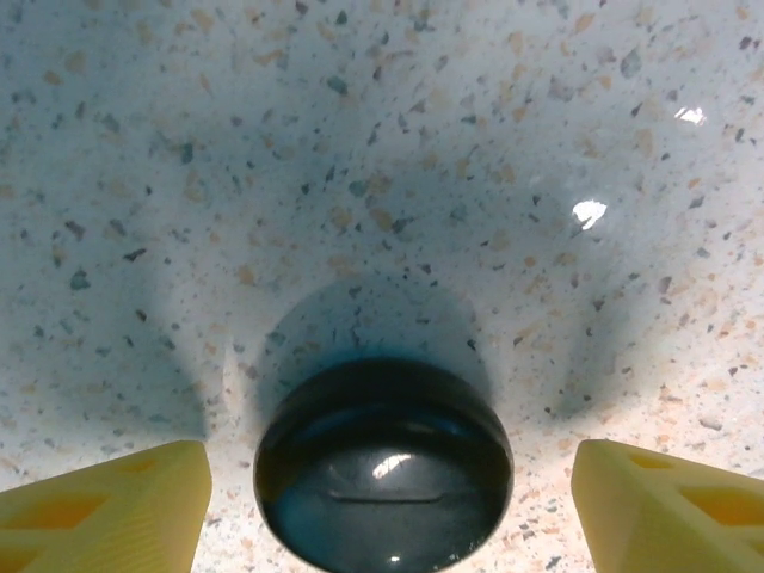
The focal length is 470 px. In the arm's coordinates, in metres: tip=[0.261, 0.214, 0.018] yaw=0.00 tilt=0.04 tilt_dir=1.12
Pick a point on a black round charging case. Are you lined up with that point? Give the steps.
Black round charging case: pixel (383, 464)
Where the gripper would land: (390, 464)
Gap right in the picture: about -0.001 m
Gap up in the picture: about 0.009 m
Picture right, in the arm's axes = (cos(yaw), sin(yaw)) = (cos(0.00), sin(0.00)) = (1.000, 0.000)
Picture up, in the arm's axes = (-sin(yaw), cos(yaw)) = (0.000, 1.000)
Move = gap right * picture right + gap up * picture up = -0.001 * (1.000, 0.000) + 0.009 * (0.000, 1.000) = (-0.001, 0.009) m
Goal = tip + move = (0.261, 0.214) + (-0.001, 0.009) = (0.260, 0.223) m
Distance to move = sqrt((-0.001)^2 + 0.009^2) = 0.009 m
Lined up (within 0.02 m)? 0.009 < 0.02, so yes
